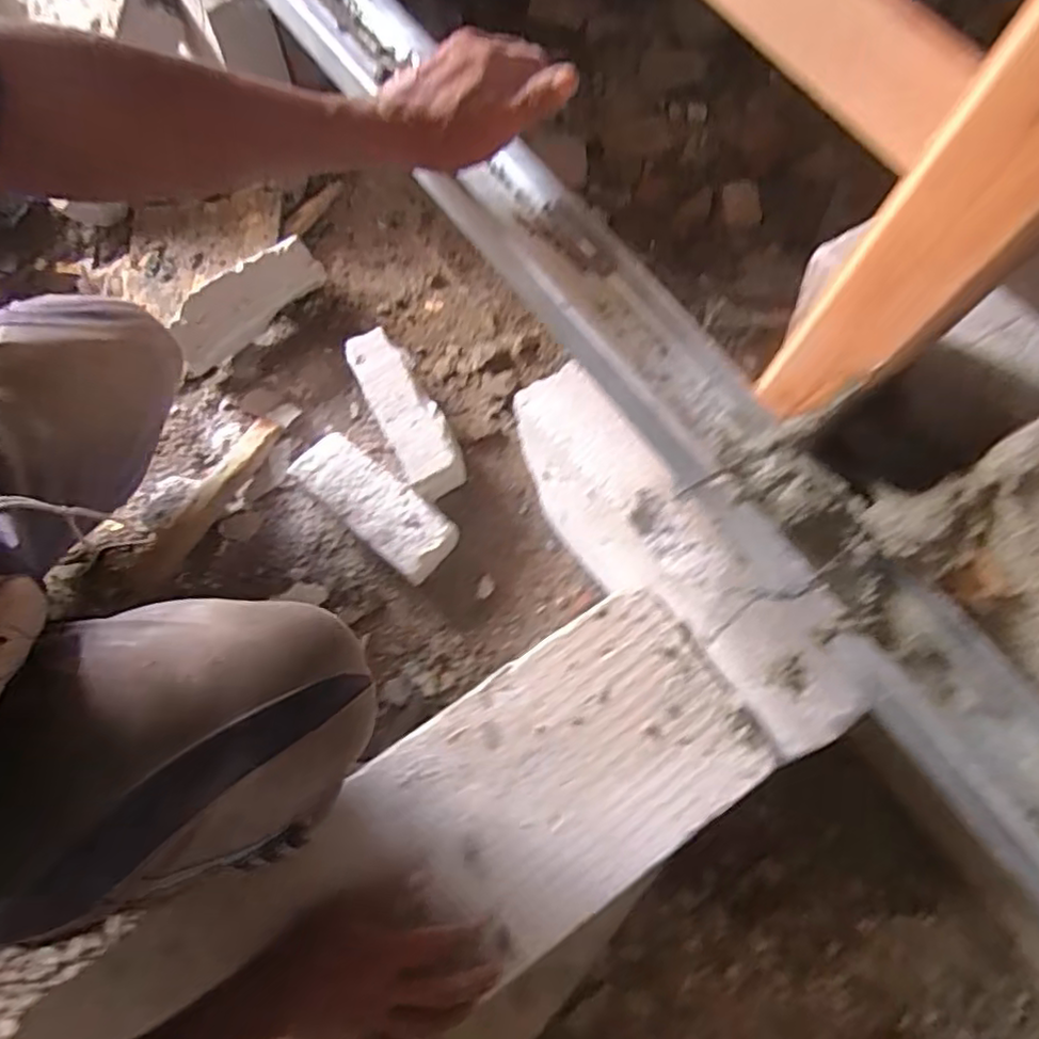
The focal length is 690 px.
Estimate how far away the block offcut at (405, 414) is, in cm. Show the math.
Endpoints: (364, 333), (449, 493)
Actual size ≈ 20.5 cm
Size in the image = sqrt((449 - 364)^2 + (493 - 333)^2) = 181 px
Distance = focal length * actual size / size in the image = 690 * 20.5 / 181 = 78.1 cm
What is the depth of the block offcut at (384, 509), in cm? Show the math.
Endpoints: (310, 446), (442, 562)
Actual size ≈ 19.5 cm
Size in the image = sqrt((442 - 310)^2 + (562 - 446)^2) = 176 px
Distance = focal length * actual size / size in the image = 690 * 19.5 / 176 = 76.4 cm
